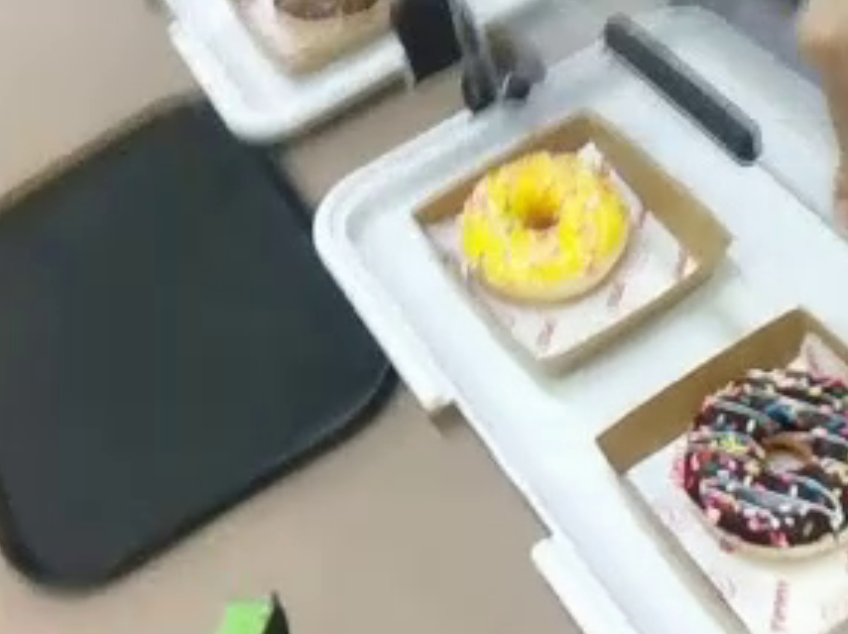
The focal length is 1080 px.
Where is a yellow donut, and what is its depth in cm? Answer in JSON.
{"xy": [545, 224], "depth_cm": 57.1}
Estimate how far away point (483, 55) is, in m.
0.591
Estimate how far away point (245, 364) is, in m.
0.590
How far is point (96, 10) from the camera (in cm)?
86.1
